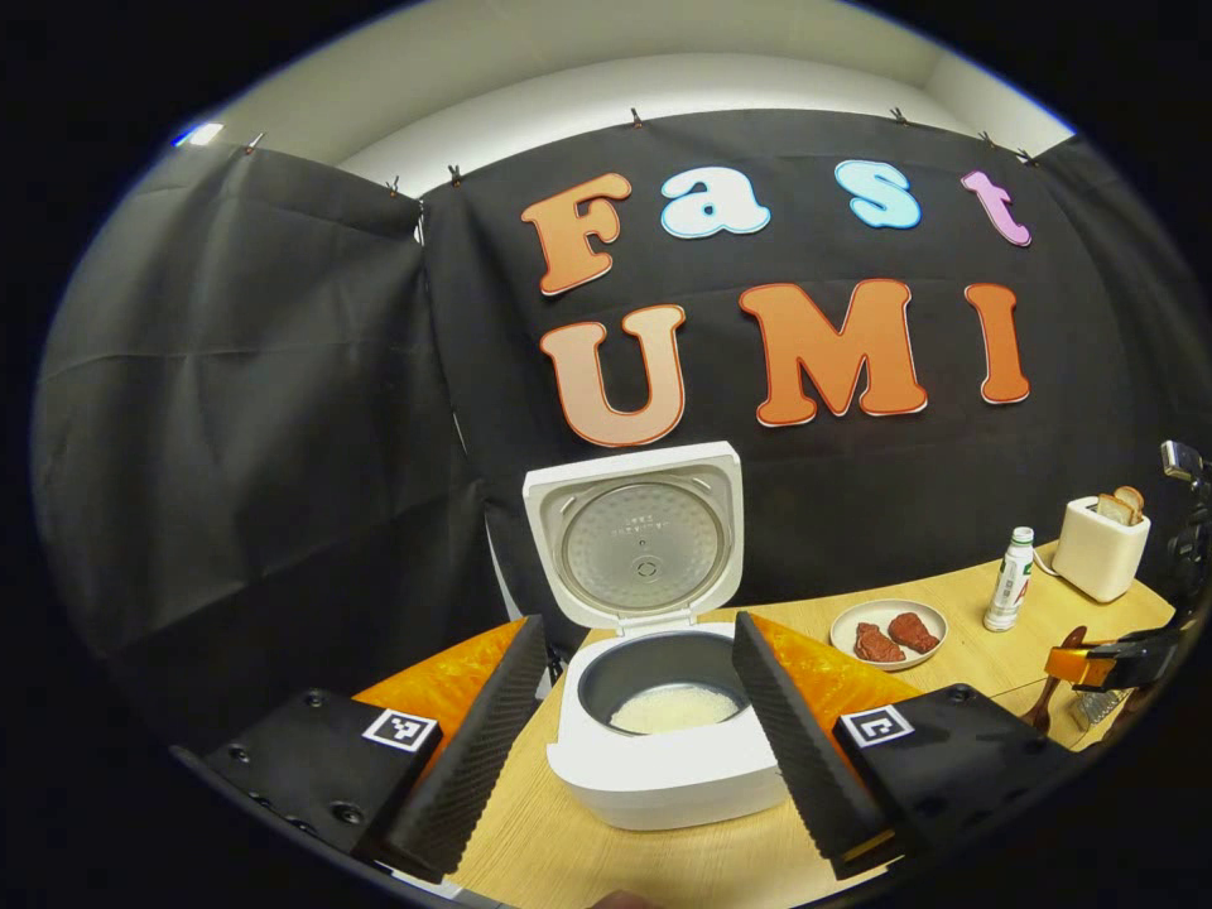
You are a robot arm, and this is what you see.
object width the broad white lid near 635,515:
23 cm
